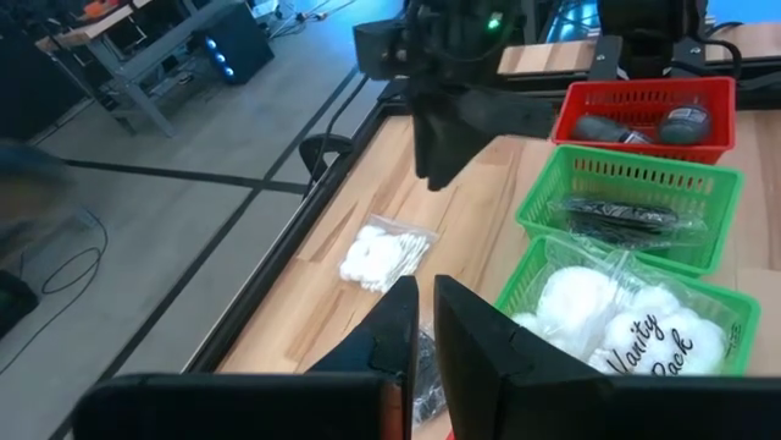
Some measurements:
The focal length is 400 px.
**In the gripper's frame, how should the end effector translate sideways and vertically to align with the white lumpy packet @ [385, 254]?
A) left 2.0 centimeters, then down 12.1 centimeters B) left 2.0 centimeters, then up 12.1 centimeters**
A

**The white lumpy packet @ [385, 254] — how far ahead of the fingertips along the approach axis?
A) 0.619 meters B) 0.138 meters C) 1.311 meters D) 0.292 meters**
D

